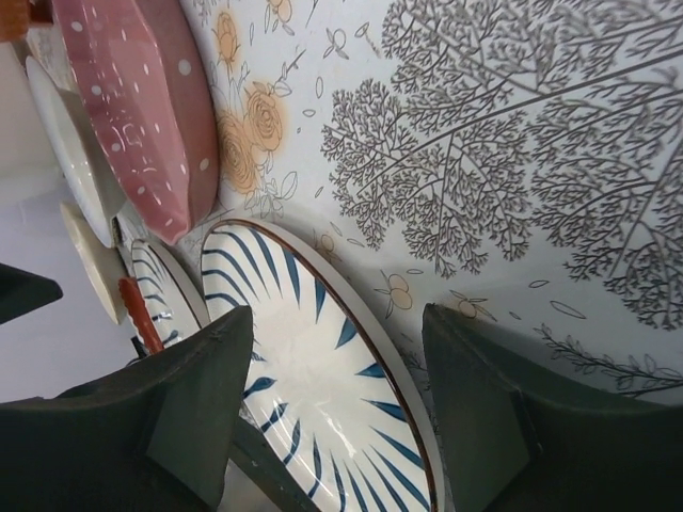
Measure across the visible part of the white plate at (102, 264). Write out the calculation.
Actual span ≈ 17.8 cm
Edges: (76, 206), (125, 313)
Span in pixels = √((125 - 76)² + (313 - 206)²) = 118 px
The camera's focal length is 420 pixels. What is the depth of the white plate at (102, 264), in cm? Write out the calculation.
Depth = focal length · actual span / span in pixels = 420 · 17.8 / 118 = 63.4 cm
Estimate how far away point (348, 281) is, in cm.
18.4
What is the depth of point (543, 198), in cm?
10.4
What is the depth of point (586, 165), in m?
0.093
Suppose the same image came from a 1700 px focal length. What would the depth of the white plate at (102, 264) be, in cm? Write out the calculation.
Depth = focal length · actual span / span in pixels = 1700 · 17.8 / 118 = 256.4 cm
